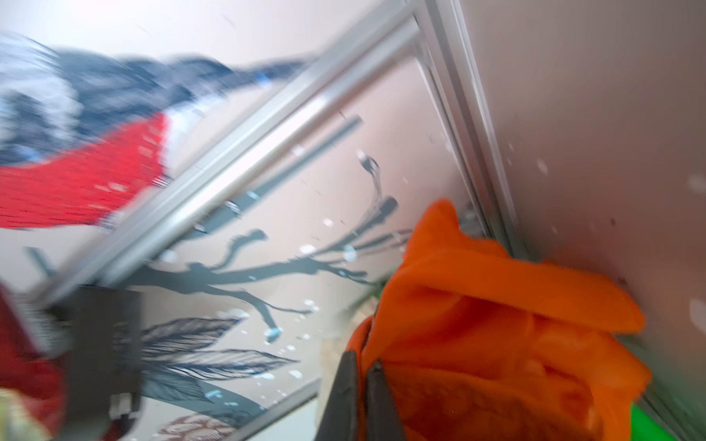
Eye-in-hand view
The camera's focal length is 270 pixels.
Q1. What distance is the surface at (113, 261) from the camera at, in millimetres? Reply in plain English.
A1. Along the camera's viewing axis, the surface at (113, 261) is 286 mm out.

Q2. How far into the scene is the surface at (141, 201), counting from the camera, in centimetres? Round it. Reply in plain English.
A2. Looking through the camera, the surface at (141, 201) is about 29 cm away.

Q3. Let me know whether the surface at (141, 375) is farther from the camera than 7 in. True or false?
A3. True

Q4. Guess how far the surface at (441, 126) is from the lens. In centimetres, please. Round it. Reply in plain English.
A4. The estimated depth of the surface at (441, 126) from the camera is 30 cm.

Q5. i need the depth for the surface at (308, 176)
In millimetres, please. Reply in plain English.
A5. The surface at (308, 176) lies at roughly 313 mm from the camera.

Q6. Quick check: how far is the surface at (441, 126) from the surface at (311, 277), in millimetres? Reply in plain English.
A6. Going straight from the surface at (441, 126) to the surface at (311, 277) covers 272 mm.

